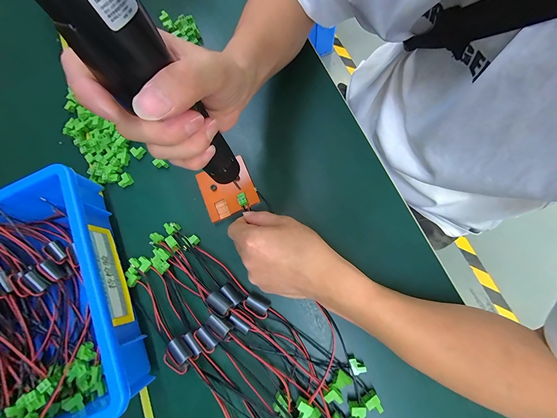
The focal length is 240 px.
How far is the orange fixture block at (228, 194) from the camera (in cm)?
34.3
